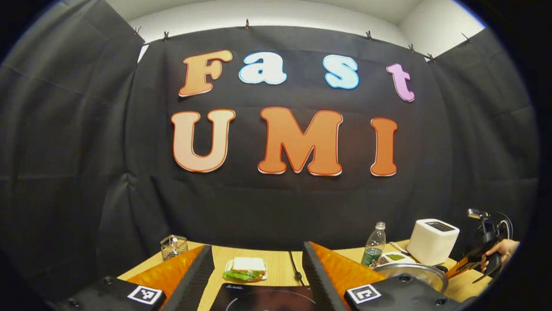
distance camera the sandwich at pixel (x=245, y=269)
Around 44.6 centimeters

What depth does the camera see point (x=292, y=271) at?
Around 48.8 centimeters

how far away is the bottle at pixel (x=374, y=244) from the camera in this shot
Around 42.9 centimeters

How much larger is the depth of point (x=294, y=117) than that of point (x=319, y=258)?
Around 61.3 centimeters

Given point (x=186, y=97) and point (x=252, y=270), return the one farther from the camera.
Point (x=186, y=97)

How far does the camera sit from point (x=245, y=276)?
Around 42.2 centimeters

